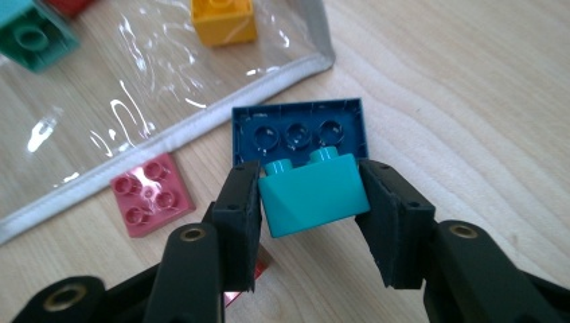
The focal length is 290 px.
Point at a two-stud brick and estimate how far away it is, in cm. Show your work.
Pixel: (313, 195)
Edges: (263, 203), (359, 176)
Size in the image = √((359 − 263)² + (203 − 176)²) = 100 px
True size ≈ 3.1 cm
Distance = focal length × true size / size in the image = 290 × 3.1 / 100 = 9.0 cm
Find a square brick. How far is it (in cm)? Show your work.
Pixel: (222, 22)
Edges: (192, 23), (254, 23)
Size in the image = 254 − 192 = 62 px
True size ≈ 3.1 cm
Distance = focal length × true size / size in the image = 290 × 3.1 / 62 = 14.5 cm
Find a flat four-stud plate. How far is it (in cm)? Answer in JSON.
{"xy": [148, 194], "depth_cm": 14.1}
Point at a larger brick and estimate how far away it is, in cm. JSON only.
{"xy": [300, 129], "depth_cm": 14.5}
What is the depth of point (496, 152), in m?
0.147
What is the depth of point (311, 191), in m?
0.089
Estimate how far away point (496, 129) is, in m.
0.150
